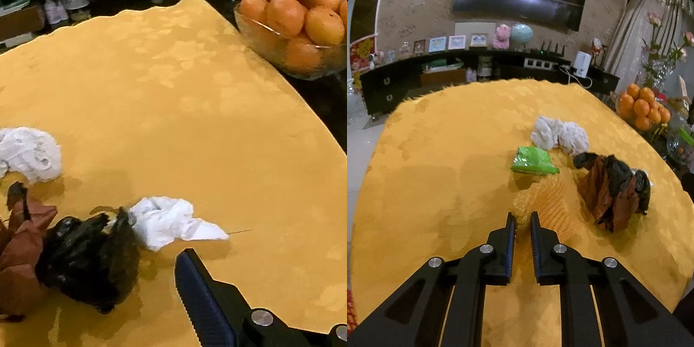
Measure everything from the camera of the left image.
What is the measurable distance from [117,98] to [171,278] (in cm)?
22.1

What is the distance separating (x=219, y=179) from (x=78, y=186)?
0.119 m

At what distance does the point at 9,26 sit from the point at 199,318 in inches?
55.16

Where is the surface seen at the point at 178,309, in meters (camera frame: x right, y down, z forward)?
(0.007, 0.085, 0.186)

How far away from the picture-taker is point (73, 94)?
1.173 ft

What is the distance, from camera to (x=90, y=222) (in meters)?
0.180

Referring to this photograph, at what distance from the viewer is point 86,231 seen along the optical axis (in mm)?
177

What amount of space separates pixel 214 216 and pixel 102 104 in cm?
18.7

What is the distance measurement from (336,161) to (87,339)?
0.248m

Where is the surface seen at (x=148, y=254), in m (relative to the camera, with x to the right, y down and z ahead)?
(-0.016, 0.056, 0.213)

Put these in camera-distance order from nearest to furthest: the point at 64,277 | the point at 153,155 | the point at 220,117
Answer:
the point at 64,277
the point at 153,155
the point at 220,117

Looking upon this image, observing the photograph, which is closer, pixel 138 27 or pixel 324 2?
pixel 324 2

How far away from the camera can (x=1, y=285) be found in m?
0.147

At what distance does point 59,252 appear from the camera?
16.9 centimetres

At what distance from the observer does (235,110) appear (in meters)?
0.319

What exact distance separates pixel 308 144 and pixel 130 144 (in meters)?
0.171

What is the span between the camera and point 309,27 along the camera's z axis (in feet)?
0.970

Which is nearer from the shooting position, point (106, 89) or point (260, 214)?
point (260, 214)

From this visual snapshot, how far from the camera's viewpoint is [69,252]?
17.0 centimetres

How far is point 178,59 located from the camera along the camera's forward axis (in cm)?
40.3

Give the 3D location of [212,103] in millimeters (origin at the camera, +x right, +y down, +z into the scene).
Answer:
(44, -74, 330)

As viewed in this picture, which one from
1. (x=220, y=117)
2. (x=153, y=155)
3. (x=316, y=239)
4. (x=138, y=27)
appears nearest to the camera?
(x=316, y=239)

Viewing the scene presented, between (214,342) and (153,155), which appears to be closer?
(214,342)
